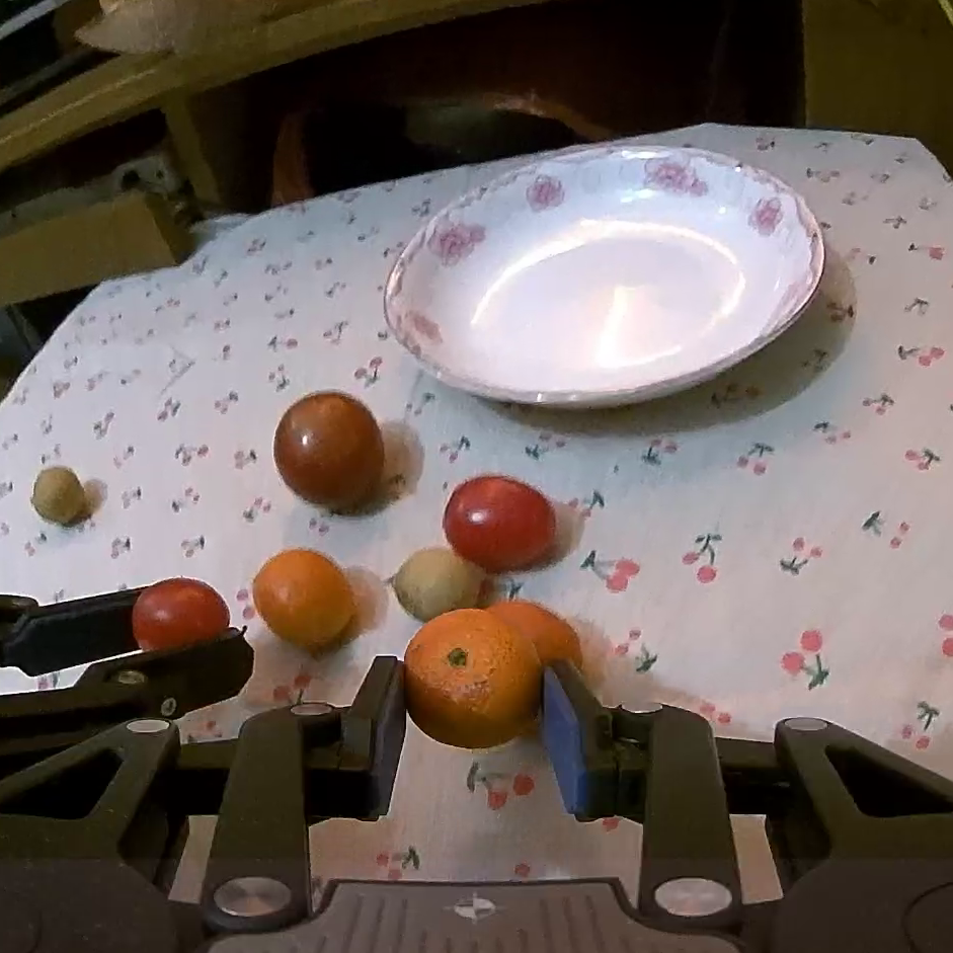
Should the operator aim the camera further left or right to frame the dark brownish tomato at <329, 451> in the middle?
left
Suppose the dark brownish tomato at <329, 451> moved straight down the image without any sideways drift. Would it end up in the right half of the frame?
no
